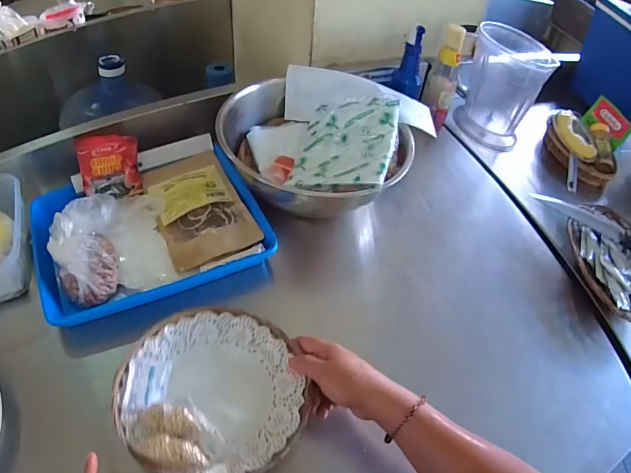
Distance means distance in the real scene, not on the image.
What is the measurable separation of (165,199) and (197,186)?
2.07 inches

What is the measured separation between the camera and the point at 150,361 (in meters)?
0.47

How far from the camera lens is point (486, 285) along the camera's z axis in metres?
0.66

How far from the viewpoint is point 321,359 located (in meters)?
0.45

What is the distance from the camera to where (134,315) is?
544 millimetres

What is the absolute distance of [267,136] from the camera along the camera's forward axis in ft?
2.35

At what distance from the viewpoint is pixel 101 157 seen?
23.88 inches

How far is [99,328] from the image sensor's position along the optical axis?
0.53 meters

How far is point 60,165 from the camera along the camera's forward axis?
0.69 metres

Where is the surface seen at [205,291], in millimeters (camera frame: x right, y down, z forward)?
(-146, 73, 580)

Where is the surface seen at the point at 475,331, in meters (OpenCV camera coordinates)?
(0.232, 0.125, 0.600)

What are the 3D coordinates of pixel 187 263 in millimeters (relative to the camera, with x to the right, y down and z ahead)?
(-168, 35, 575)

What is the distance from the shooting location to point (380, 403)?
41.3 cm
